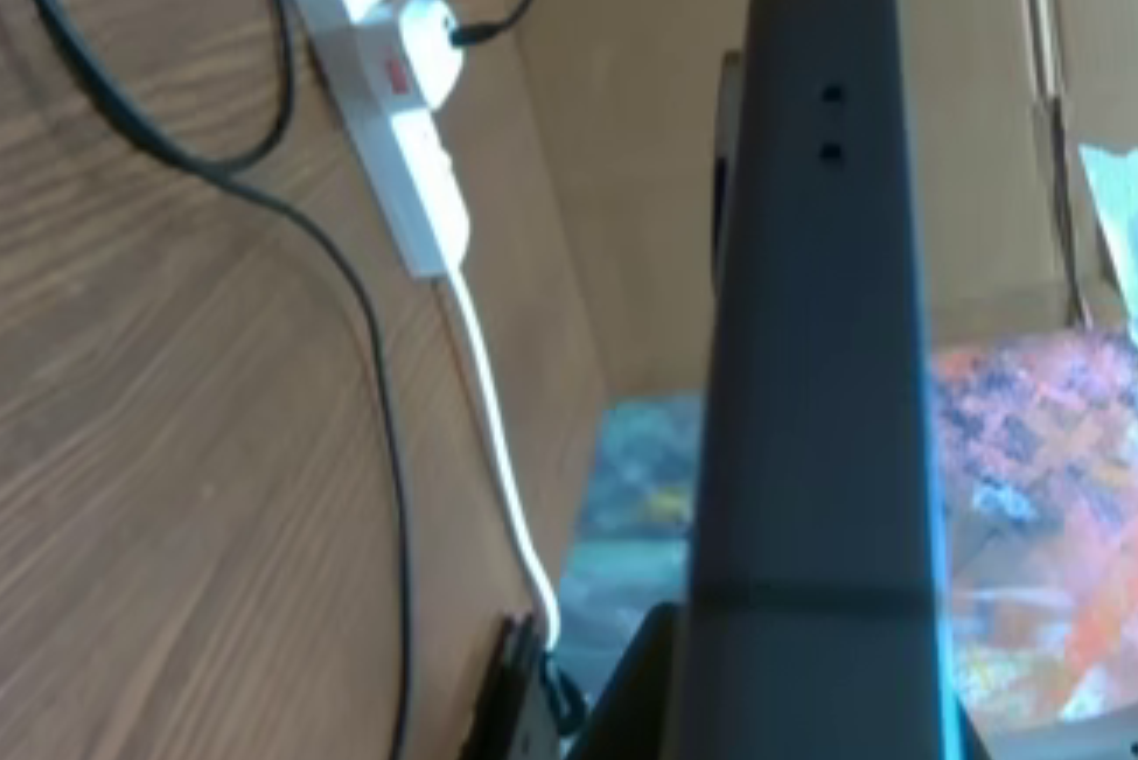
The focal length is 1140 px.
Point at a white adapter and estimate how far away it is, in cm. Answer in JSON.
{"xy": [390, 57], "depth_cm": 54.2}
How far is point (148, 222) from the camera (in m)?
0.389
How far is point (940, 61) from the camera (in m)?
0.957
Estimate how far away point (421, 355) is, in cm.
61.6
